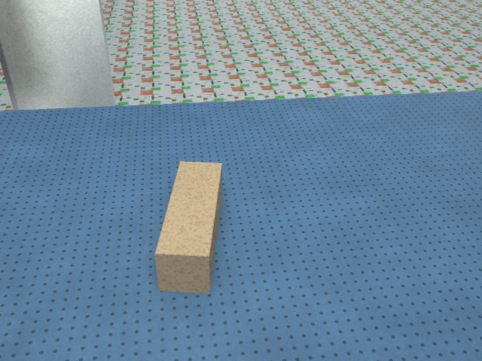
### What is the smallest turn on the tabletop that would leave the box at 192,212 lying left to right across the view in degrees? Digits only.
87

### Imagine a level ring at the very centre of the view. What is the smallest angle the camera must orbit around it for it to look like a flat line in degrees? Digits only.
35

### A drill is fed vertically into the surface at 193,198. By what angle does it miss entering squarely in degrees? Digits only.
0

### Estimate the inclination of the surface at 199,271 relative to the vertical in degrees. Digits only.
0

